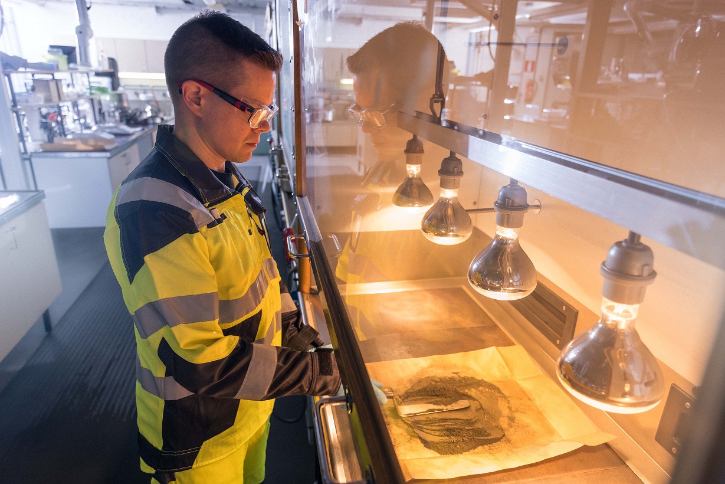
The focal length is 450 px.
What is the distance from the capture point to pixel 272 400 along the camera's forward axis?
1.42 metres

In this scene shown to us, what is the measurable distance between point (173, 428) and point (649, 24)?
49.8 inches

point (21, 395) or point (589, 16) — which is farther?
point (21, 395)

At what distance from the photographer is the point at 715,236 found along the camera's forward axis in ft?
0.97

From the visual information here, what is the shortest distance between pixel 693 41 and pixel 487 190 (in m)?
0.68

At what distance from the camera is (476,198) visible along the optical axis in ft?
4.14

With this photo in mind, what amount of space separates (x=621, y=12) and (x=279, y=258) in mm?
3792

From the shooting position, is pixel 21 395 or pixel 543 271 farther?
pixel 21 395

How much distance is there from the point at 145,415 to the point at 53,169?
4682 mm

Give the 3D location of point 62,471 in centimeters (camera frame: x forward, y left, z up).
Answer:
(203, 135, -104)

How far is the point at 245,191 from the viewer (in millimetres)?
1311

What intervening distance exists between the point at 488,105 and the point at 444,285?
60 cm

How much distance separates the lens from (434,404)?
106 cm

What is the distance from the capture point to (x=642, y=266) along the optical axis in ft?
1.37

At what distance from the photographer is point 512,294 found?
2.48 feet

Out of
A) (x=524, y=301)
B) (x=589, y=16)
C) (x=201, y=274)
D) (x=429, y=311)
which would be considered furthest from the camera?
(x=429, y=311)

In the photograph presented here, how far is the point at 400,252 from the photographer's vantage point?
1.47m

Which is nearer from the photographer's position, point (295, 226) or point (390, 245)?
point (390, 245)

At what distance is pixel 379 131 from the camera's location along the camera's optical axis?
1.25 meters

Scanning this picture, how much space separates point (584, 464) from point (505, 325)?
421 millimetres

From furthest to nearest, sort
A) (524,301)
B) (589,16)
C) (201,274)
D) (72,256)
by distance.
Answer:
(72,256)
(524,301)
(201,274)
(589,16)

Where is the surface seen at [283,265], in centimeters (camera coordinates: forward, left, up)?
(404, 71, -21)

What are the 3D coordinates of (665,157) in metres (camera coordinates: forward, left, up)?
(0.62, -0.42, 0.12)
